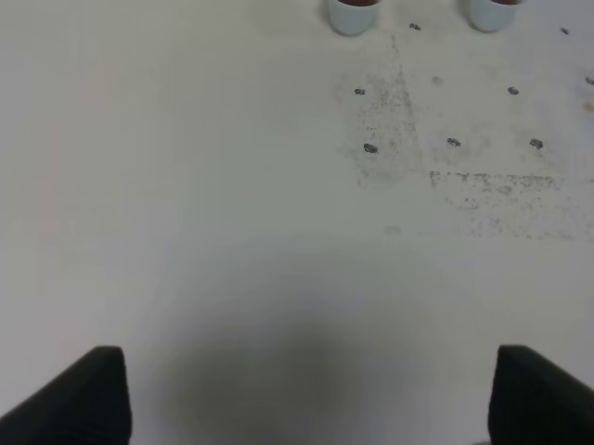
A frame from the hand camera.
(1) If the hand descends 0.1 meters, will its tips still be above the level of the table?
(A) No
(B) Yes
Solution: B
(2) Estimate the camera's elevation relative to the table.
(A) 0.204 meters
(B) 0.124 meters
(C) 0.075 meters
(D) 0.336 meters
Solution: D
